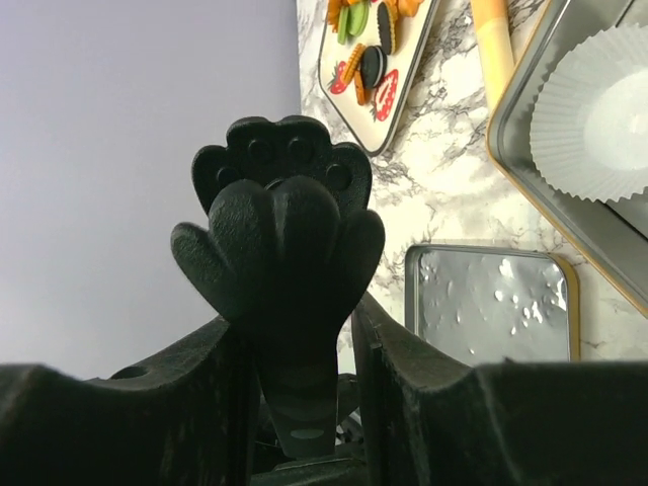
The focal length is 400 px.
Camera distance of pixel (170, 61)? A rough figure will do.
About 72 centimeters
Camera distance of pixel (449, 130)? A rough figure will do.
About 35 centimeters
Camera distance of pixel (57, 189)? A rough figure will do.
About 65 centimeters
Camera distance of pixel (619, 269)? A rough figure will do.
About 17 centimeters
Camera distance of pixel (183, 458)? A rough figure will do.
About 6 centimeters
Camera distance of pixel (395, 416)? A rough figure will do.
About 7 centimeters
